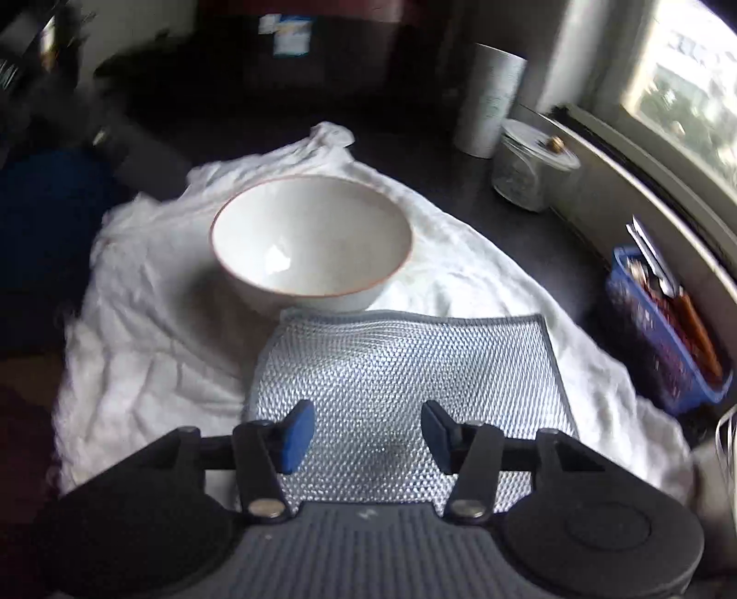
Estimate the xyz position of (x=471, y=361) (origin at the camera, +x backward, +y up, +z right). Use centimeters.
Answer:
(-21.1, -2.3, 6.6)

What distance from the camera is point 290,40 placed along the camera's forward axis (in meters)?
0.340

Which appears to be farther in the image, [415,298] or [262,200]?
[415,298]

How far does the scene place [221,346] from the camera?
19.2 cm

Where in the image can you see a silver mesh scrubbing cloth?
[401, 369]

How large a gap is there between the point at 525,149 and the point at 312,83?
32.1 centimetres

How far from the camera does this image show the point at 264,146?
1.208 feet

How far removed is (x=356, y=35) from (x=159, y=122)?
341 millimetres

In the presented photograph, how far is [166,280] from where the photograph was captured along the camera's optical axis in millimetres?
218

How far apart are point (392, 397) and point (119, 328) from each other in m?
0.184

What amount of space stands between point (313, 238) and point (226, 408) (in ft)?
0.402

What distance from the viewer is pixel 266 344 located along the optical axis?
0.193 m

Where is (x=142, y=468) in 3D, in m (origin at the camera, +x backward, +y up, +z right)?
(-0.059, -0.032, -0.050)

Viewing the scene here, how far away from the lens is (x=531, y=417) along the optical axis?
190 millimetres

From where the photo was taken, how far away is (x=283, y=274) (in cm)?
21.8

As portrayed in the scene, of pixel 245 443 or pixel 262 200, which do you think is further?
pixel 262 200

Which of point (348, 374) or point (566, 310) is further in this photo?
point (566, 310)

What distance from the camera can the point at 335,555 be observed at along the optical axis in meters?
0.045
